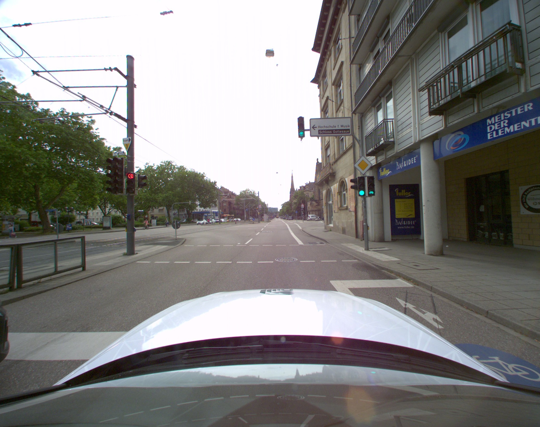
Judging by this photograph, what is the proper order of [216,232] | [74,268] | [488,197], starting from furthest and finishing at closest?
[216,232] > [488,197] > [74,268]

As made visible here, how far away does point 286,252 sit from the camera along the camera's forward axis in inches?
329

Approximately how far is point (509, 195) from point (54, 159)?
3998 cm

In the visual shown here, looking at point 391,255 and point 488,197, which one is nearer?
point 391,255

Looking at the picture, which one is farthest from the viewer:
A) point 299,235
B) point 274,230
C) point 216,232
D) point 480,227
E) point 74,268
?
point 274,230

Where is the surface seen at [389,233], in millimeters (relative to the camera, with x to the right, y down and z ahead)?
(6103, 1083, 10635)

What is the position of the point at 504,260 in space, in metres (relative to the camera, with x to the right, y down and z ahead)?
(6.52, 1.34, 5.70)

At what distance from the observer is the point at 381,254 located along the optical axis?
7.32 m

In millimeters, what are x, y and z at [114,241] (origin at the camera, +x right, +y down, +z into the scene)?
(-10684, 1942, 13508)

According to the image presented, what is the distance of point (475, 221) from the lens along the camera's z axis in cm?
950

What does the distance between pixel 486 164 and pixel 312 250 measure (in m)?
8.14

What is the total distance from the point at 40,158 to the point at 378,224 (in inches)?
1393

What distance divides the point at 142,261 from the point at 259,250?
170 inches

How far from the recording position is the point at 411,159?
25.8 ft

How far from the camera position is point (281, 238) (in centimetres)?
1392

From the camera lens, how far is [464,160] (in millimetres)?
9537

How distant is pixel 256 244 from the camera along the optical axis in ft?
36.8

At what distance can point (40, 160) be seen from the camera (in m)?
24.2

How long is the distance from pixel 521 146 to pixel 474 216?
11.2 feet

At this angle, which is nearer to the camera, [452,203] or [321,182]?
[452,203]

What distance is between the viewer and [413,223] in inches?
420

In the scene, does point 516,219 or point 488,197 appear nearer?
point 516,219

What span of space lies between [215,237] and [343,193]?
10.2 metres
